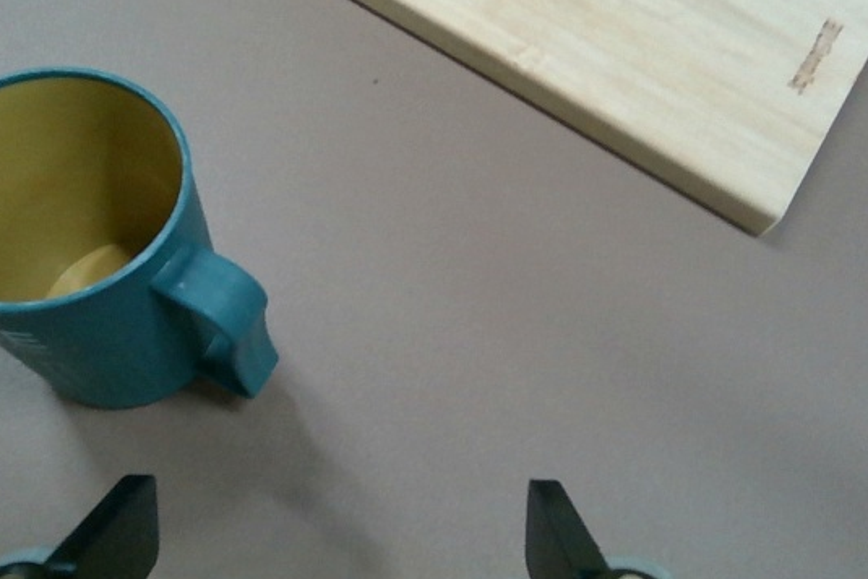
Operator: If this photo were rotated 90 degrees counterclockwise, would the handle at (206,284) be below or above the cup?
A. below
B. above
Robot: B
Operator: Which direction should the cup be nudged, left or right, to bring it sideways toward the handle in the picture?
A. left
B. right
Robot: B
